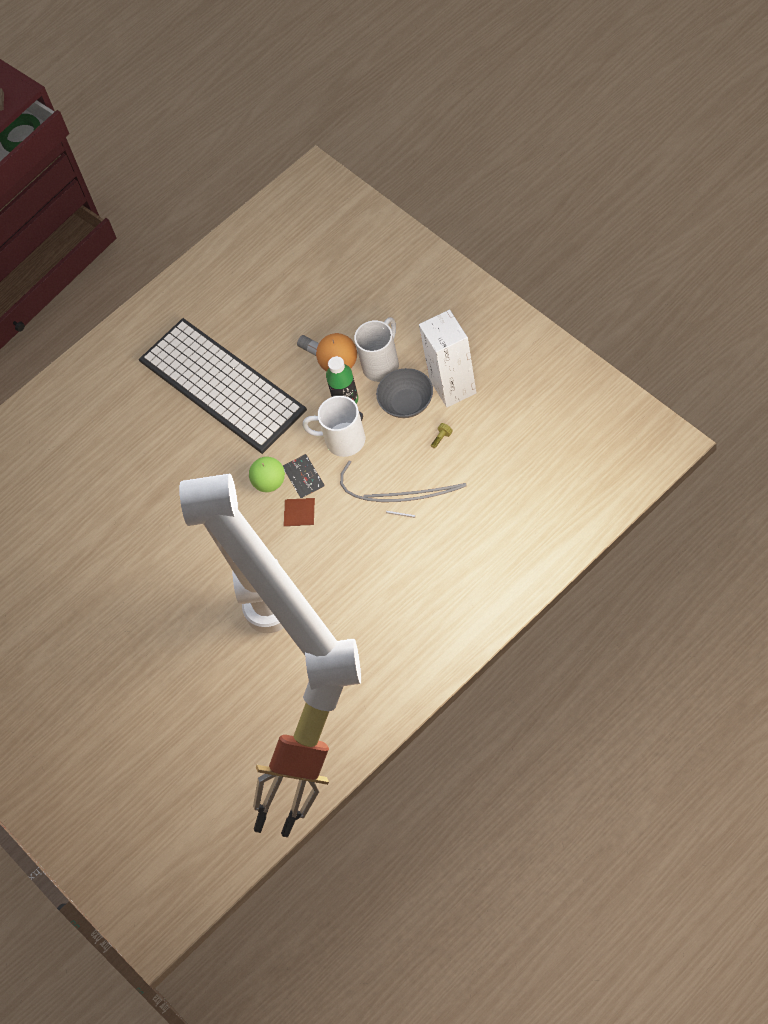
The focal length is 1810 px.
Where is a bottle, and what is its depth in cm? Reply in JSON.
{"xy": [341, 379], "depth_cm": 350.3}
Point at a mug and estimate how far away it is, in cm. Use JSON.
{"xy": [339, 426], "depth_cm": 356.6}
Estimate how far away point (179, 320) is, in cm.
374.9
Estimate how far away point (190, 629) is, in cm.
339.4
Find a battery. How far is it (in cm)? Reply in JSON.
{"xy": [307, 344], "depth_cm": 364.7}
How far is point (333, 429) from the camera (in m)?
3.45
